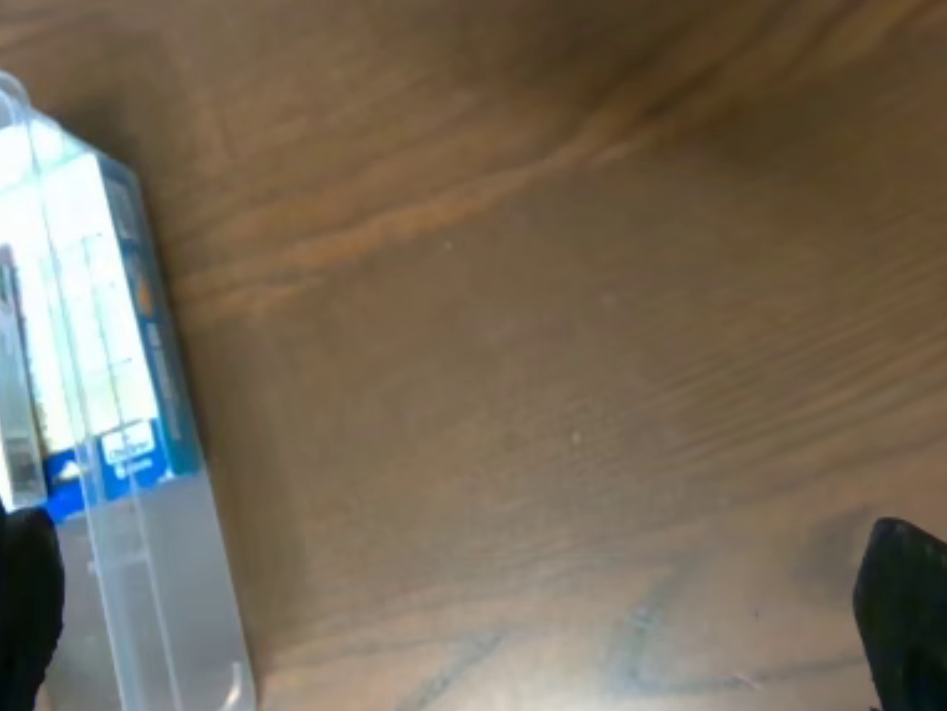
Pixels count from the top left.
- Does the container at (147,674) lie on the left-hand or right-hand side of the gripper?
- From what I can see, left.
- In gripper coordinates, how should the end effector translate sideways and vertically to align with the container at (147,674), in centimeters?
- It's 13.0 centimeters to the left and 21.6 centimeters down in the gripper's frame.
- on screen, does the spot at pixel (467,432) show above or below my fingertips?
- The spot at pixel (467,432) appears above the fingertips in the 2D image.
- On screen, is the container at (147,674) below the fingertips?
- Yes.
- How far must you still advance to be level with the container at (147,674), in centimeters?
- About 16.4 centimeters, forward only.
